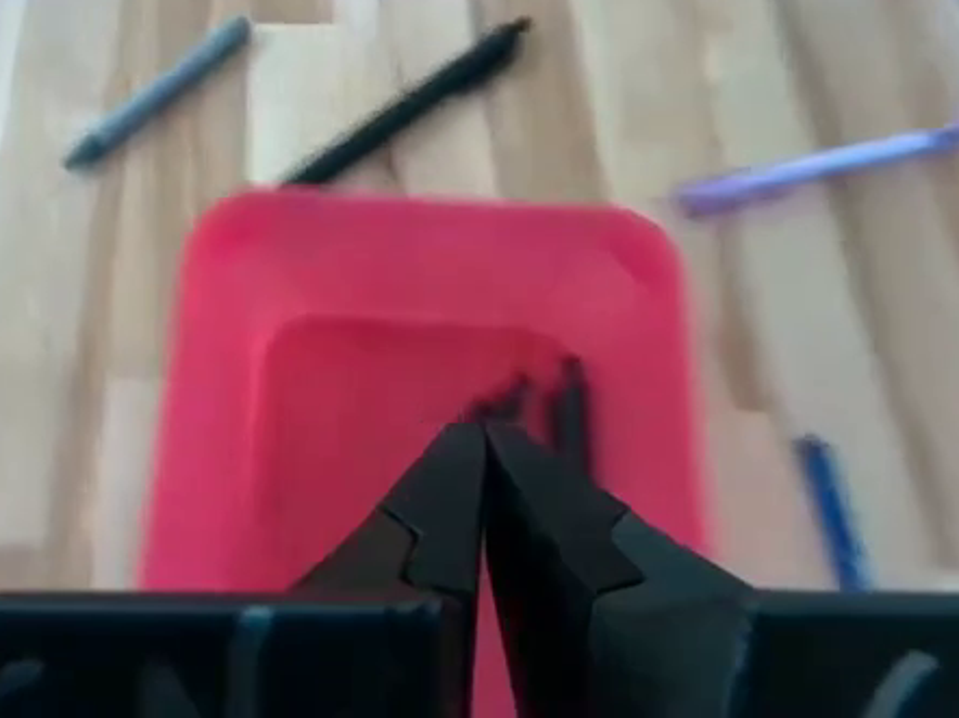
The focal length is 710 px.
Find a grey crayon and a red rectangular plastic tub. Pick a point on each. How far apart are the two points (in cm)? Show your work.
Grey crayon: at (228, 37), depth: about 28.5 cm
Red rectangular plastic tub: at (372, 306), depth: about 24.4 cm
Gap across the image: about 12.7 cm
Depth gap = 28.5 - 24.4 = 4.1 cm
Total distance = sqrt(gap across the image^2 + depth gap^2) = sqrt(12.7^2 + 4.1^2) = 13.3 cm
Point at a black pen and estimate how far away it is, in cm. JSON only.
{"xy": [463, 74], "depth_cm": 28.3}
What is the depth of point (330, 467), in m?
0.230
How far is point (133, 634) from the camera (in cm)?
3.3
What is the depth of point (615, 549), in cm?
6.5
